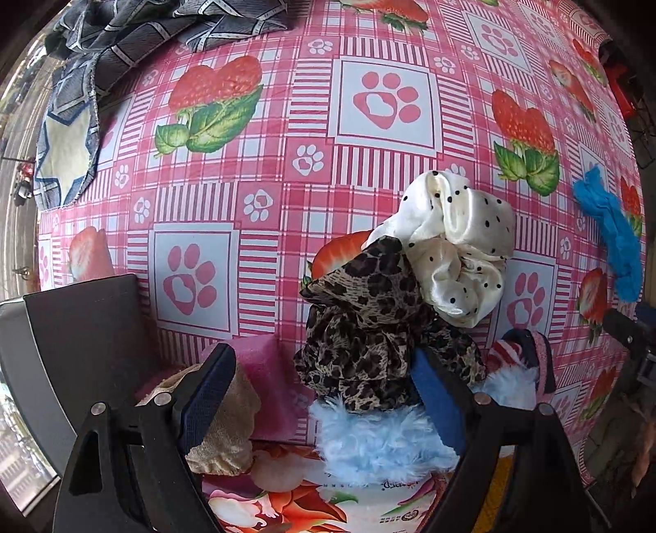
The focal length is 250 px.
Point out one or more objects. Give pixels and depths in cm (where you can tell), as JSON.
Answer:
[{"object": "tan cloth", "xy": [230, 417], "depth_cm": 10.2}, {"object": "pink cloth", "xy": [267, 381], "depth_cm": 12.7}, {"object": "white dotted scrunchie", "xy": [455, 254], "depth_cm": 10.0}, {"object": "leopard scrunchie", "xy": [364, 328], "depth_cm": 11.1}, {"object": "fluffy light blue puff", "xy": [377, 439], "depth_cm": 10.8}, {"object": "flowered pack", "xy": [295, 504]}]

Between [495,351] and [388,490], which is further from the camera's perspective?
[495,351]

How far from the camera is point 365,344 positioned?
4.32 inches

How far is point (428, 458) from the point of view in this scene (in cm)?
10.5

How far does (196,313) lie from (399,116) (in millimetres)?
183

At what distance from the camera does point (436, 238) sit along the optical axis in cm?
9.5

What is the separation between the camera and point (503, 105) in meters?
0.121

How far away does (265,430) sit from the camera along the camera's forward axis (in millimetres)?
131

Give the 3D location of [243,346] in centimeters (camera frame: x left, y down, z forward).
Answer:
(4.5, 3.8, 13.7)

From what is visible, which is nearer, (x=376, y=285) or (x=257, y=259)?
(x=376, y=285)

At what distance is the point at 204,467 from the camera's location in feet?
0.316

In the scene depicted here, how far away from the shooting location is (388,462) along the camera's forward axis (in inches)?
4.22

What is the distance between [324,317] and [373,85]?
0.486ft

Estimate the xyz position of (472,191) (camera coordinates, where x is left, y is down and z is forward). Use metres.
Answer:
(-0.057, -0.033, 0.078)

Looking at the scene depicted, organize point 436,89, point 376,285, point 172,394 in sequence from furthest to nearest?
point 436,89
point 376,285
point 172,394

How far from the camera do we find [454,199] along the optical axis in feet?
0.271

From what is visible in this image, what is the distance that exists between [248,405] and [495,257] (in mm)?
137

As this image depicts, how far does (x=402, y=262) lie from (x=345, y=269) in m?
0.023
